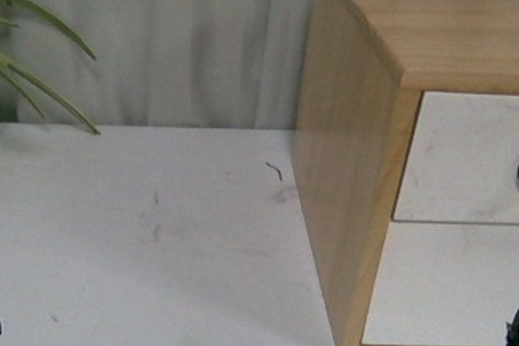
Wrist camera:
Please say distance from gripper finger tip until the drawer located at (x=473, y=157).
About 28.0 cm.

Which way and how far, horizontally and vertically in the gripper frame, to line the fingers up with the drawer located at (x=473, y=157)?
Right 14.6 cm, down 9.7 cm.

